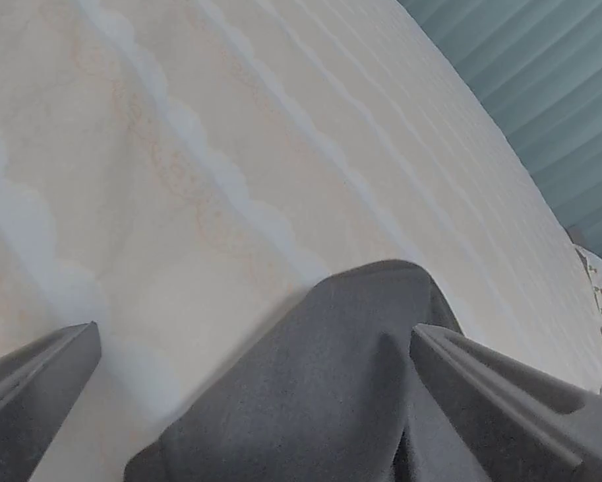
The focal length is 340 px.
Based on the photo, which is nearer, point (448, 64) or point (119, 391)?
point (119, 391)

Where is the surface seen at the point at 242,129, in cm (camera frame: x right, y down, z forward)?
(-2.7, -5.1, 15.1)

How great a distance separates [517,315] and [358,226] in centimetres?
24.6

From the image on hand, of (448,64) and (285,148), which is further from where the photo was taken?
(448,64)

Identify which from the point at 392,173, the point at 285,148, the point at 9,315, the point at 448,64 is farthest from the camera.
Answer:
the point at 448,64

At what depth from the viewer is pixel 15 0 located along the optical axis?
85 mm

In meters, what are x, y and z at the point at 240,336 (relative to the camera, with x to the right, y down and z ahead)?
(-0.019, 0.032, 0.113)

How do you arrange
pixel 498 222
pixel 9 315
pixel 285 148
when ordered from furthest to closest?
pixel 498 222 > pixel 285 148 > pixel 9 315

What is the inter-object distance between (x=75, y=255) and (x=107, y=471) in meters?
0.058

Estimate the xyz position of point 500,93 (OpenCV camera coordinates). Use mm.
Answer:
(824, -550, 1213)

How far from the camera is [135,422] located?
8.1cm

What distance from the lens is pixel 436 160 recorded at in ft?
1.085

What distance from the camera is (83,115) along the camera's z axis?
97 mm

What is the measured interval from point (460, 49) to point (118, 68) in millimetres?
1449

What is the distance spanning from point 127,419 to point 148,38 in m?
0.151

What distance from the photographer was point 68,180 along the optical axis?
88 mm

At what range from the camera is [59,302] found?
0.255 feet

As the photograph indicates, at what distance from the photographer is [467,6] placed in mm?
1070

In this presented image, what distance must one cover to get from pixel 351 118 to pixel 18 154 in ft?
0.678

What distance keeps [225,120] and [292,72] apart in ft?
0.284

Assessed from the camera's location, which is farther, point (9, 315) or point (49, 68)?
point (49, 68)

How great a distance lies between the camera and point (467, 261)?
0.902 ft

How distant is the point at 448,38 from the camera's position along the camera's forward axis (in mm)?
1170
